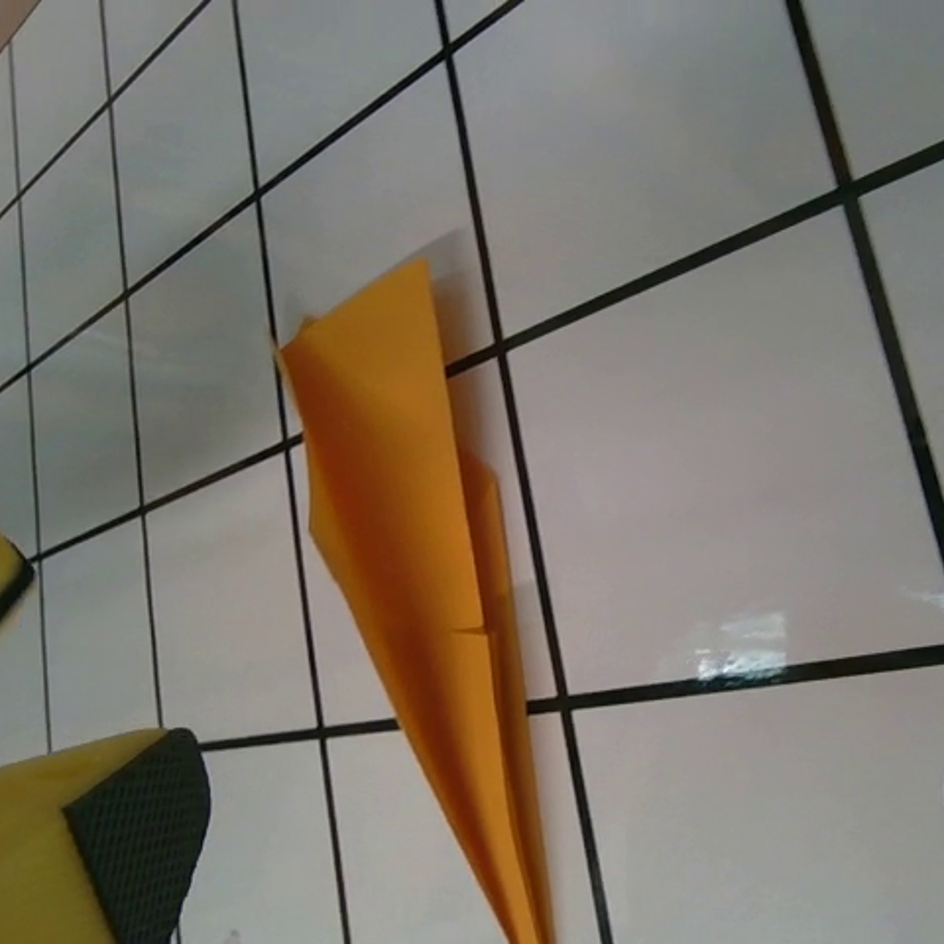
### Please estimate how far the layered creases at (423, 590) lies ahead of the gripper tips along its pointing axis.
0.12 m

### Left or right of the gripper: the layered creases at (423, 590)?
left

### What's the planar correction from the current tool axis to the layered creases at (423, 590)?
left: 0.04 m, then down: 0.06 m

